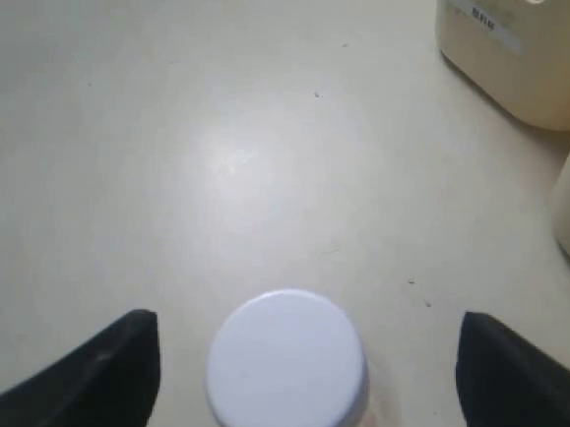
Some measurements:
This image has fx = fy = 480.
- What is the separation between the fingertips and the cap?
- I'd put it at 1.9 centimeters.
